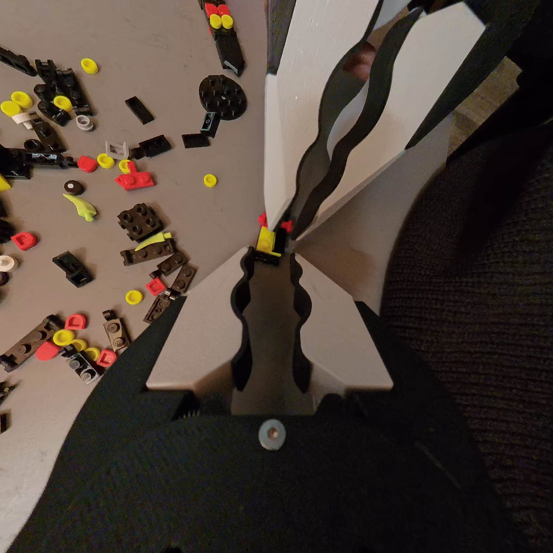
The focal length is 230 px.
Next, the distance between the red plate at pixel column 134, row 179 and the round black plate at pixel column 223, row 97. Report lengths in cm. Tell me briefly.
Looks like 8.6cm.
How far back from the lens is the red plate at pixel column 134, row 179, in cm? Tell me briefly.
Approximately 13.4cm.
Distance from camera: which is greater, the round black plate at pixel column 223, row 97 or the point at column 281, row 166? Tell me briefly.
That would be the round black plate at pixel column 223, row 97.
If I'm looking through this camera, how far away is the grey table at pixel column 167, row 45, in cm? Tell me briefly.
15.8cm or so.
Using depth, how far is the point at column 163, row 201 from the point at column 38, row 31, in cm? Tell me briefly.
The distance is about 12.1cm.
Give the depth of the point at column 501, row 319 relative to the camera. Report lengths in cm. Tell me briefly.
I'd estimate 12.9cm.
